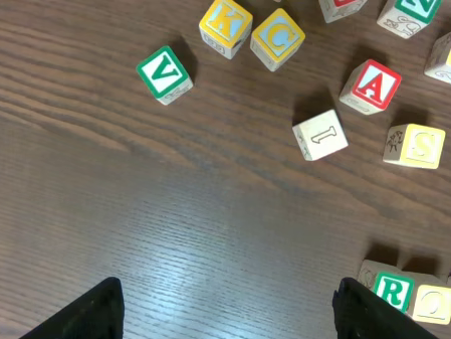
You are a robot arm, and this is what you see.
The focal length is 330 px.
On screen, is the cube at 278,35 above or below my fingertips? above
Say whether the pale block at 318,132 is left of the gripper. no
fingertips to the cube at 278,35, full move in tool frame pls 1.5 in to the right, 2.5 in up and 7.6 in forward
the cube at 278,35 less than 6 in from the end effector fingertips no
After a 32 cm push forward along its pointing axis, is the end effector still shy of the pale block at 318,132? no
